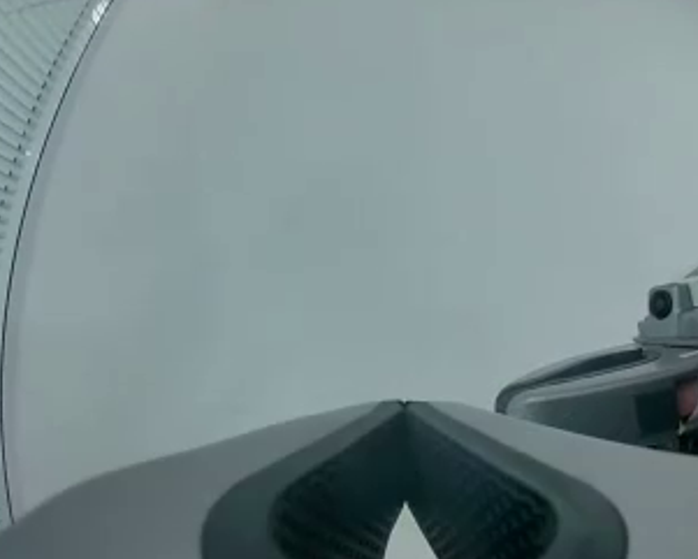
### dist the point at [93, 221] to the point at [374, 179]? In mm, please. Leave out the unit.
606

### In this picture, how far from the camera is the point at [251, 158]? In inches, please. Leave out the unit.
31.3

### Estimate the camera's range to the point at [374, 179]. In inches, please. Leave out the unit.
30.8

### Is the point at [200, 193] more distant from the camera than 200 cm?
no

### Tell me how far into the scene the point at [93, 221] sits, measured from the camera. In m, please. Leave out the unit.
0.651

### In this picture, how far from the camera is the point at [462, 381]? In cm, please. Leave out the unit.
73.6

